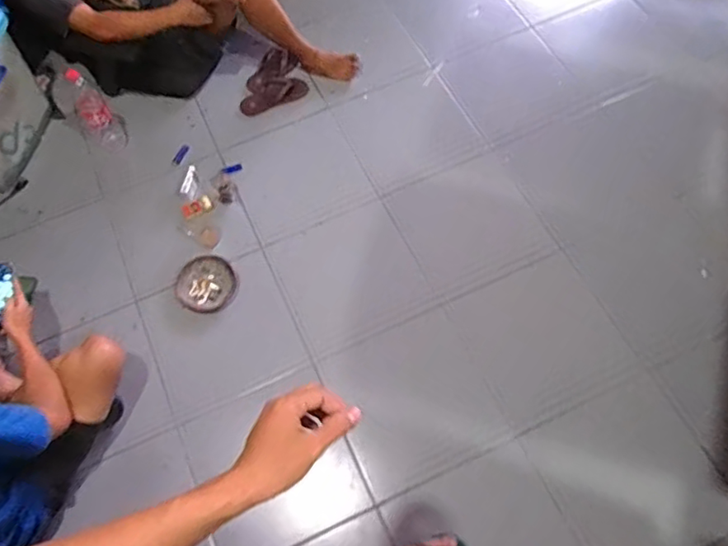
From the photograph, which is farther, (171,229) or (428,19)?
(428,19)

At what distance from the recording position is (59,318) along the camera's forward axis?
160.8 centimetres

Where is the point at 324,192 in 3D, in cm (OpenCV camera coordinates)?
(-12.7, -25.5, 179.6)

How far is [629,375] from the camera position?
1.50 meters

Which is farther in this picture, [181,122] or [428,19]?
[428,19]

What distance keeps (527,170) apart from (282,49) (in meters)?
0.93

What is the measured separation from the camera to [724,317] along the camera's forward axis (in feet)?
5.09

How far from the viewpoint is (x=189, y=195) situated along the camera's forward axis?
178.1 centimetres

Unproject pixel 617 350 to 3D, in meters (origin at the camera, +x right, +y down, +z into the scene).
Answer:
(0.674, 0.205, 1.536)

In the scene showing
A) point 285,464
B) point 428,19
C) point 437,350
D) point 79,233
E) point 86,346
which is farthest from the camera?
point 428,19

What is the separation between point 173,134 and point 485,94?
107.1 cm

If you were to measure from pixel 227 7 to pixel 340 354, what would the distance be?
3.750 ft

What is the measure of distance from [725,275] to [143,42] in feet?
6.12

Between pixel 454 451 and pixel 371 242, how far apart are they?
2.098ft

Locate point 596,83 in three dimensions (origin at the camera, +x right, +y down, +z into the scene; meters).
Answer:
(0.803, -0.655, 1.997)

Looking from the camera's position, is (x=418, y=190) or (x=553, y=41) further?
(x=553, y=41)

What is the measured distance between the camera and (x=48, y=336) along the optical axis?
5.213 ft

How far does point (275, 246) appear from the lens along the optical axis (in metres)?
1.72

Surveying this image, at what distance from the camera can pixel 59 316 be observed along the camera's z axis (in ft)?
5.29

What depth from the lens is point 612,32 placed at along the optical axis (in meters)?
2.08

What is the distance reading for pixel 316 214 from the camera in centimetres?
176.3

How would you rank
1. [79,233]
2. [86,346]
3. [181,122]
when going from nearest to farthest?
[86,346] < [79,233] < [181,122]

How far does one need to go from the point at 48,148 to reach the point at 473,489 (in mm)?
1683
